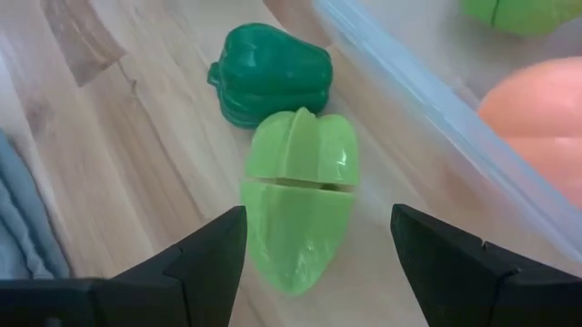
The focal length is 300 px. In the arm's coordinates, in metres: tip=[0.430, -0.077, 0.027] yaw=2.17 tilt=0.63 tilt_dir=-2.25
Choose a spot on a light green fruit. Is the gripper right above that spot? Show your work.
Light green fruit: pixel (300, 204)
Going straight down, the gripper lands at: (322, 215)
Error right in the image ≈ -0.008 m
Error up in the image ≈ 0.004 m
Image right, in the arm's axes = (cos(yaw), sin(yaw)) = (cos(2.17), sin(2.17)) = (-0.564, 0.826)
Image up, in the arm's axes = (-sin(yaw), cos(yaw)) = (-0.826, -0.564)
Move = error right × image right + error up × image up = -0.008 × (-0.564, 0.826) + 0.004 × (-0.826, -0.564) = (0.001, -0.009) m
Goal = tip + move = (0.430, -0.077) + (0.001, -0.009) = (0.431, -0.086) m
Length of the move = √(0.001² + (-0.009)²) = 0.009 m
Lined up (within 0.02 m)? 0.009 < 0.02, so yes
